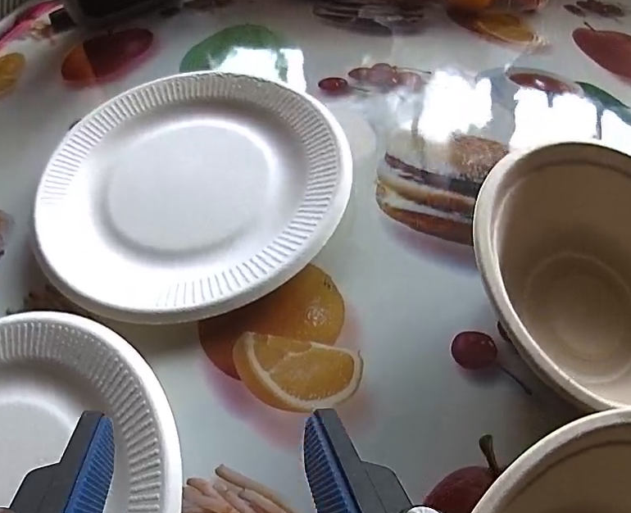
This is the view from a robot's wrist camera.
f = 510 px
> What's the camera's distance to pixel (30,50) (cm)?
Approximately 40.5 centimeters.
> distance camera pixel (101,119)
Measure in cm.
Maybe 28.6 centimeters.
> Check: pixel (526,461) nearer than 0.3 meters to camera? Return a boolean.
true
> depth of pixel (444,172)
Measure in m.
0.272 meters or so.
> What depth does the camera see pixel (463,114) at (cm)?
It's 30.2 centimeters away.
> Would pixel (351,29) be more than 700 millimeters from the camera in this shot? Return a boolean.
false
